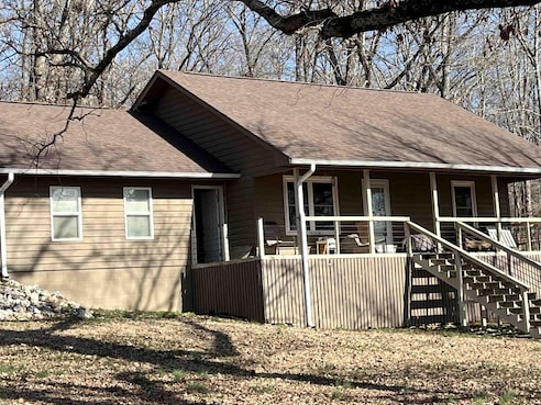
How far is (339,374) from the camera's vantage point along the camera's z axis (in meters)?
12.4

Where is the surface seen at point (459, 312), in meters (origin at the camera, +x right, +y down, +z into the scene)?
(4.07, 2.37, 20.00)

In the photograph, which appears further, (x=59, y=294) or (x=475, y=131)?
(x=475, y=131)

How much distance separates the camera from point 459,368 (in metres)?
13.3

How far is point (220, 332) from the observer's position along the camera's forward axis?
15.7 metres

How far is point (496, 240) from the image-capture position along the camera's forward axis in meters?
20.7

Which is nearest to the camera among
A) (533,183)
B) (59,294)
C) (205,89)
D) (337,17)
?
(337,17)

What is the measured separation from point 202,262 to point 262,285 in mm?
3645

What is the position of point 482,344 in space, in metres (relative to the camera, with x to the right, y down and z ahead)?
(3.71, 2.48, 16.25)

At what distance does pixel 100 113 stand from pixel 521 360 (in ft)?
39.6

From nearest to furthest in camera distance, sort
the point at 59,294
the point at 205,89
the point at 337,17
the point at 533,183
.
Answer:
the point at 337,17 → the point at 59,294 → the point at 205,89 → the point at 533,183

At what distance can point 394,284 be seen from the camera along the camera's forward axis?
19.3 metres

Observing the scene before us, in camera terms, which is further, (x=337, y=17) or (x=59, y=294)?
(x=59, y=294)

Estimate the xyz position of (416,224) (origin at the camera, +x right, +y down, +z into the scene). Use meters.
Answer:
(3.34, 0.50, 21.21)

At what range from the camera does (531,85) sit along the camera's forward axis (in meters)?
41.0

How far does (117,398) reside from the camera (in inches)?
412

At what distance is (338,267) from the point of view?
18539mm

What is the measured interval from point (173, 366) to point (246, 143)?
26.6ft

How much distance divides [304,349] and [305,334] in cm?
169

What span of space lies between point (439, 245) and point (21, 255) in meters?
8.72

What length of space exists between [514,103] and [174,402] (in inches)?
1336

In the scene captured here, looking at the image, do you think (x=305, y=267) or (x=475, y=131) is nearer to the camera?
(x=305, y=267)

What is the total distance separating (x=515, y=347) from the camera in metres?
15.9
